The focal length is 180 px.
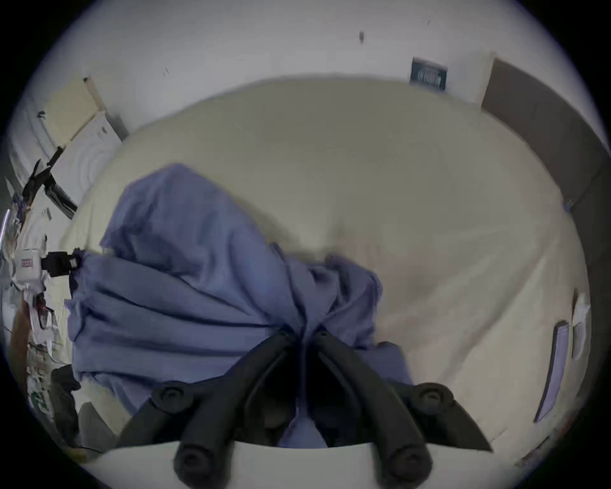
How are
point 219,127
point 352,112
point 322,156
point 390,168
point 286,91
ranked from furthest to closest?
point 286,91 → point 219,127 → point 352,112 → point 322,156 → point 390,168

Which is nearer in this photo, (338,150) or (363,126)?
(338,150)

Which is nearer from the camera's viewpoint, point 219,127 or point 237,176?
point 237,176

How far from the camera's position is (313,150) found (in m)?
0.226

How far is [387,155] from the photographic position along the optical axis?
0.208 metres

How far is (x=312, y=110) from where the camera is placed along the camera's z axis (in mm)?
301

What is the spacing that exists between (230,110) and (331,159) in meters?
0.402

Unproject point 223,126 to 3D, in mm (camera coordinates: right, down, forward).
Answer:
(-184, -266, 324)

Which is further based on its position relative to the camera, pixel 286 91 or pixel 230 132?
pixel 286 91

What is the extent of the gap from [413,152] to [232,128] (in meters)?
0.342

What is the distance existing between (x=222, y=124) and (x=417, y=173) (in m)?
0.416

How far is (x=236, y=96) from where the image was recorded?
0.480 metres

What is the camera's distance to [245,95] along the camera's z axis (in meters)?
0.470

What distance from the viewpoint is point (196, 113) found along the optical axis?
47.9cm

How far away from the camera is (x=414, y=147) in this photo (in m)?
0.213

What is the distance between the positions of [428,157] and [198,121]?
0.593 metres

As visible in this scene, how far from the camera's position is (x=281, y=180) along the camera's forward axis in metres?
0.204

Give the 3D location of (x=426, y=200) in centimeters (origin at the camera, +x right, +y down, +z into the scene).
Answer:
(13.5, -5.0, 17.0)

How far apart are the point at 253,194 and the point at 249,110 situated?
32.4 cm

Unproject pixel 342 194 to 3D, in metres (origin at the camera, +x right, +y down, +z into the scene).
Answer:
(0.039, -0.053, 0.184)

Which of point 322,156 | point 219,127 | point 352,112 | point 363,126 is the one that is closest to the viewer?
point 322,156

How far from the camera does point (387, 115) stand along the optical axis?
0.268 meters

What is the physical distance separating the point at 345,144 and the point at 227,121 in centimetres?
30.9
